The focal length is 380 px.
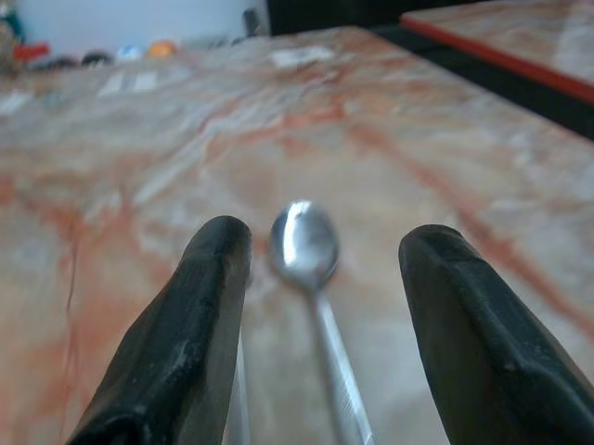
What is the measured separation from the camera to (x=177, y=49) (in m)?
1.309

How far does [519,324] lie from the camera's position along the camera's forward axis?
6.1 centimetres

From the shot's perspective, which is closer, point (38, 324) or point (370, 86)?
point (38, 324)

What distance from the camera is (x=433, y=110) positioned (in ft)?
1.339

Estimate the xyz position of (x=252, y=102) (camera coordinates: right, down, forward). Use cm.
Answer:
(-5.6, -15.2, 49.0)

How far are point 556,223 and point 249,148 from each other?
0.266m

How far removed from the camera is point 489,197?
269 mm

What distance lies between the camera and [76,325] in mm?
212

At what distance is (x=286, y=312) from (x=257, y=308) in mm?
17

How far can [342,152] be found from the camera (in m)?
0.349

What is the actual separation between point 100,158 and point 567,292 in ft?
1.361

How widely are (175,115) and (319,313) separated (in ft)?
1.230

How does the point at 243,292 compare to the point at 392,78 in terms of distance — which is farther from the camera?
the point at 392,78

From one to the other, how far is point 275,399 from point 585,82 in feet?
1.490

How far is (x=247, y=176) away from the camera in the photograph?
33.2cm

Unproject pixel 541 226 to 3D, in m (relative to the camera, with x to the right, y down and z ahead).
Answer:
(0.158, 0.005, 0.239)

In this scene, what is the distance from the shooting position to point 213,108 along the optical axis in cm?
49.0

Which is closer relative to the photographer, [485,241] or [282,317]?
[282,317]

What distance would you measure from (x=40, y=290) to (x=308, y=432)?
19.4 cm

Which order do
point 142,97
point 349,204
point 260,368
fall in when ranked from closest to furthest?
point 260,368 → point 349,204 → point 142,97

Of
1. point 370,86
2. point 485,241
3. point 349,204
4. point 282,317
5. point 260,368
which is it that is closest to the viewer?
point 260,368

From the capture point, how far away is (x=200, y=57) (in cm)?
75.6

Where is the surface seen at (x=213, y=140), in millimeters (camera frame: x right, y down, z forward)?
(-87, -84, 402)
